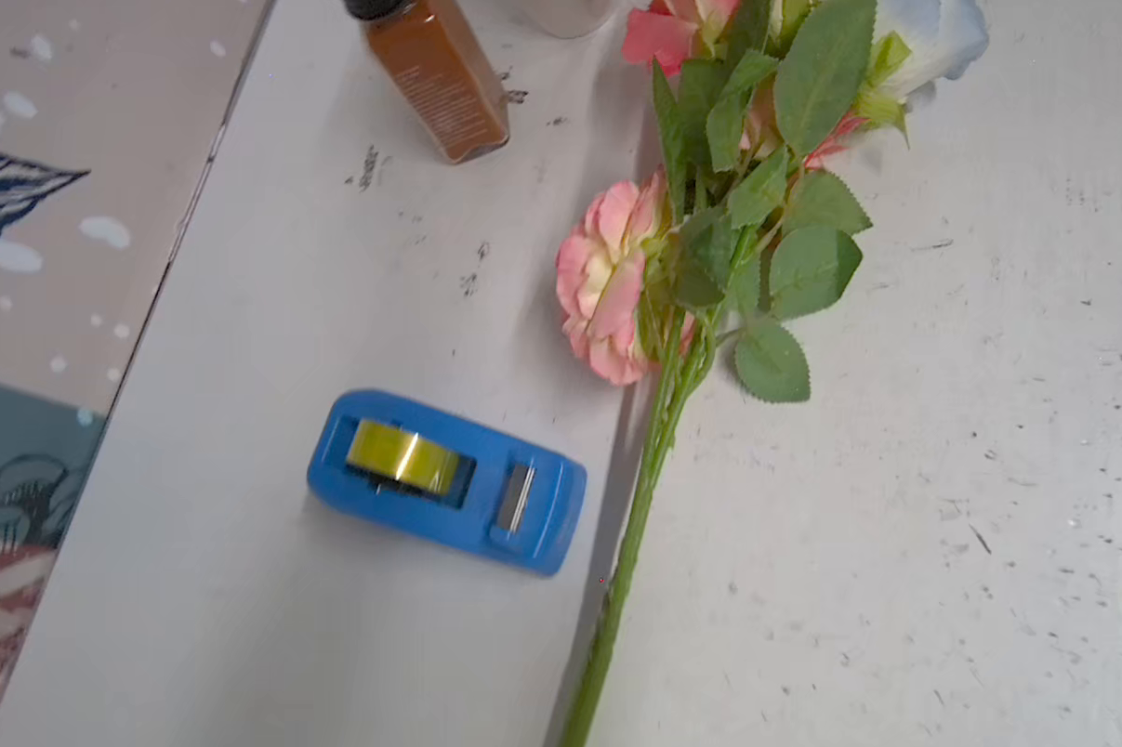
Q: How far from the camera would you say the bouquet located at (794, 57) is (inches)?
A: The depth is 10 inches.
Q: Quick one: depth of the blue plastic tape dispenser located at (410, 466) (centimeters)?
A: The blue plastic tape dispenser located at (410, 466) sits about 26 centimeters away.
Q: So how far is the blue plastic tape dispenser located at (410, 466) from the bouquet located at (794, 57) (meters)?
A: Around 0.22 meters.
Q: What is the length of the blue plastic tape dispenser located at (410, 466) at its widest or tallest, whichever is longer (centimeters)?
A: Roughly 12 centimeters at its longest.
